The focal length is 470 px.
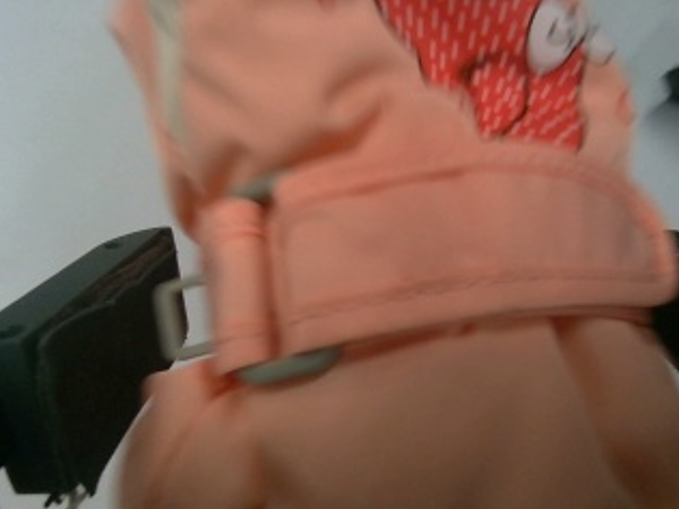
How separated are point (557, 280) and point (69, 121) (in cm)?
16.2

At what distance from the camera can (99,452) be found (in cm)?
6.8

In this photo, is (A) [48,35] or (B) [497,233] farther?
(A) [48,35]

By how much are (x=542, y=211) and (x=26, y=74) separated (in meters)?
0.177

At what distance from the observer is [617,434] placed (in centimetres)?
6.1

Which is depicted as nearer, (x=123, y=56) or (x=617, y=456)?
(x=617, y=456)

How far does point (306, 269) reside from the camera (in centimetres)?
6.4

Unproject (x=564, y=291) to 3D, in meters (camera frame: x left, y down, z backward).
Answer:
(-0.031, 0.005, -0.062)

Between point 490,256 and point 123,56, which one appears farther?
point 123,56

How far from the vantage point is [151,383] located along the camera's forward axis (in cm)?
7.6

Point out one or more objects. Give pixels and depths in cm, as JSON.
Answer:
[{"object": "buckle", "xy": [291, 368], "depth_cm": 6.2}]

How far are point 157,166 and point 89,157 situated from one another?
2.2 centimetres

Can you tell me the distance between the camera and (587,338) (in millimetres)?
64

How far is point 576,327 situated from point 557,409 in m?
0.012

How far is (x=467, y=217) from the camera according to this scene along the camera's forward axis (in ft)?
0.210

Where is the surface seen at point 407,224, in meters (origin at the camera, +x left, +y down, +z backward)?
(-0.009, -0.004, -0.064)

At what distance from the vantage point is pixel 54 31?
0.557ft

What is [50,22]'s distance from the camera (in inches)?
6.72
